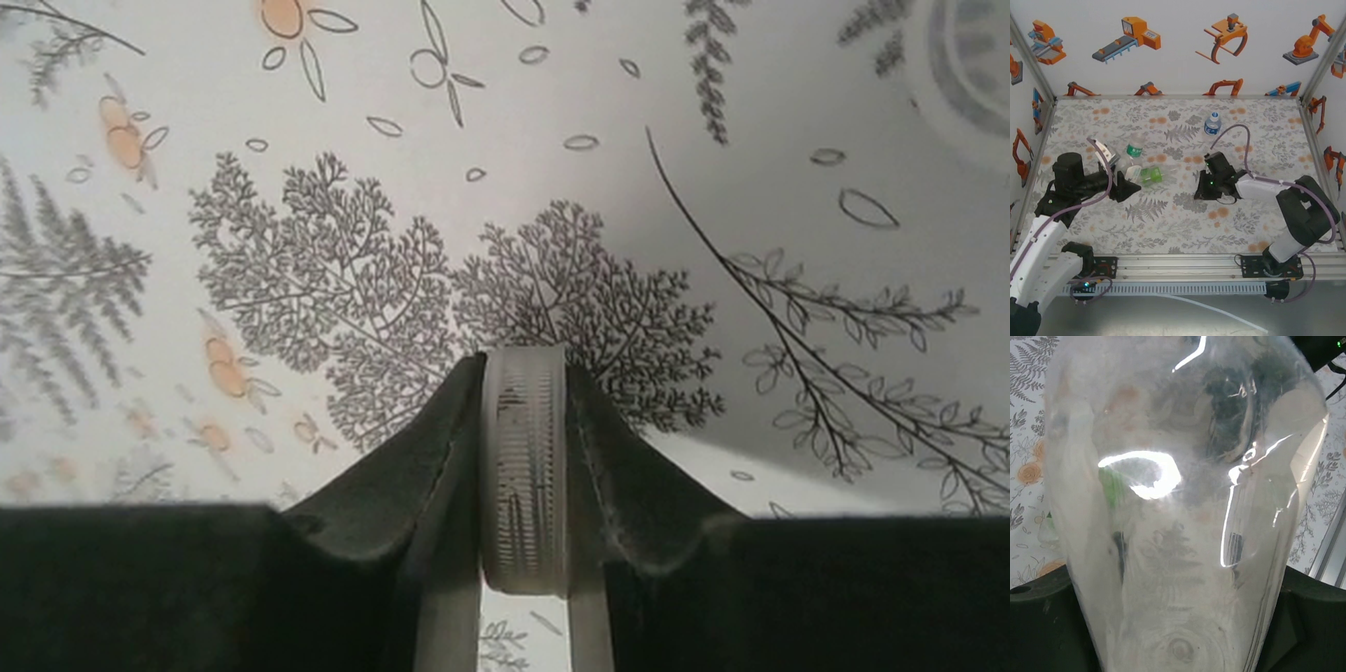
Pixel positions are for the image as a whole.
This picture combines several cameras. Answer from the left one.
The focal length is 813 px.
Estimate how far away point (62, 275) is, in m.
0.22
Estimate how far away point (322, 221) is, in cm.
16.2
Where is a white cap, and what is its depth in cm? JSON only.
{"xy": [526, 497], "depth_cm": 12.3}
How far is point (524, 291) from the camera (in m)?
0.15
